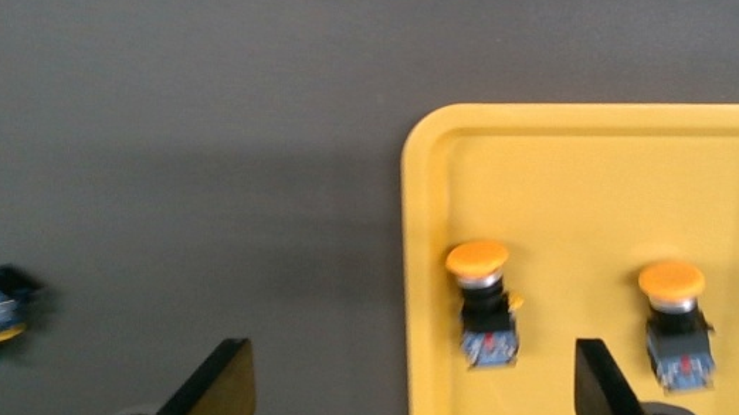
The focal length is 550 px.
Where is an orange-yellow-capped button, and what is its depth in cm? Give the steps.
Pixel: (673, 279)
Opposite edges: (639, 281), (704, 281)
Apparent size = 704 - 639 = 65 px
True size ≈ 3.8 cm
Distance = focal length × true size / apparent size = 550 × 3.8 / 65 = 32.2 cm
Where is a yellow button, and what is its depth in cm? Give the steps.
Pixel: (474, 258)
Opposite edges: (446, 259), (507, 259)
Apparent size = 507 - 446 = 61 px
True size ≈ 3.9 cm
Distance = focal length × true size / apparent size = 550 × 3.9 / 61 = 35.2 cm
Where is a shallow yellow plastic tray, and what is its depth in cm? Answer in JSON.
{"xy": [595, 191], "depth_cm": 35.8}
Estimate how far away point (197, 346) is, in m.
0.41
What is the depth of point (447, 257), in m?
0.37
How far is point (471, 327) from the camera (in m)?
0.36
